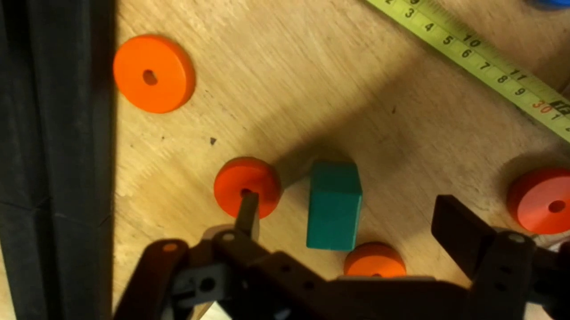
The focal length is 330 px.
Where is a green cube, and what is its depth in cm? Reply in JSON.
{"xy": [333, 218], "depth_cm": 15.0}
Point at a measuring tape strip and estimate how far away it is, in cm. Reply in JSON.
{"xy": [471, 53], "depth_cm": 13.5}
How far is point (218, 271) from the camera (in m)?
0.112
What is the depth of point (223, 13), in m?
0.147
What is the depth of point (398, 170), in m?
0.171
